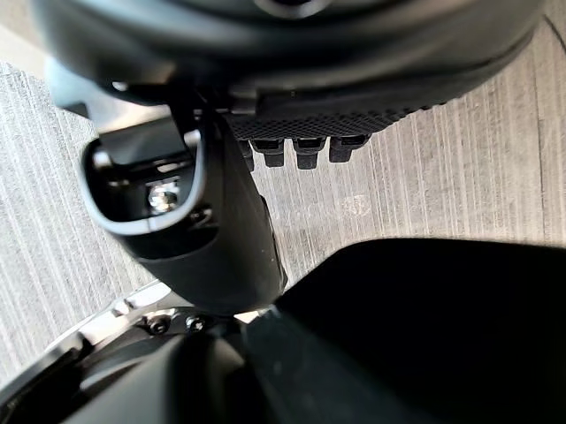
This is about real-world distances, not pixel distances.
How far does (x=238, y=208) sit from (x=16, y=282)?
0.869 m

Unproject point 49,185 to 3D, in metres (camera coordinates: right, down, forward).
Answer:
(-0.542, -0.068, 0.613)

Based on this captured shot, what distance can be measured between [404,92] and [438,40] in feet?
0.071

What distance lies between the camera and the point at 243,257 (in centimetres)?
6.6

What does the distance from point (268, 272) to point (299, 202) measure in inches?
24.10

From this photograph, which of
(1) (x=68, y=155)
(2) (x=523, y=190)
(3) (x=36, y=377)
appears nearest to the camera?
(3) (x=36, y=377)

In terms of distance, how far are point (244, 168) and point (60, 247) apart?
777 millimetres

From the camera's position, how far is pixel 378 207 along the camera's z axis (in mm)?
713

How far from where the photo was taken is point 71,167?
24.15 inches

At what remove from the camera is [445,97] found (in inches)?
2.71

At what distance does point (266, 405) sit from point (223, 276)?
0.029 metres

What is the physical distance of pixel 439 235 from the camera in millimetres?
745

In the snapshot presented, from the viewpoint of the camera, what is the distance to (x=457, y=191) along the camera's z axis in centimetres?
73.3

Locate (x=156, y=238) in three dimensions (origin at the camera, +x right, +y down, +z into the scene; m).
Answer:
(-0.025, 0.005, 0.051)

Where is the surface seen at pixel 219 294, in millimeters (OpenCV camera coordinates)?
(-17, 20, 69)

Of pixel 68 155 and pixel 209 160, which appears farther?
pixel 68 155

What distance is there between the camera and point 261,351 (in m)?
0.052

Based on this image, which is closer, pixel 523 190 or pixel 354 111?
pixel 354 111

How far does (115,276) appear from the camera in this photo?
0.659 m

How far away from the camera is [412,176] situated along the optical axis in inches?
28.10

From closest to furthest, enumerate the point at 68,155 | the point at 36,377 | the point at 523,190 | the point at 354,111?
the point at 354,111 < the point at 36,377 < the point at 68,155 < the point at 523,190

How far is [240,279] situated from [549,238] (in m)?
1.073

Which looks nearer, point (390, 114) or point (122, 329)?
point (390, 114)
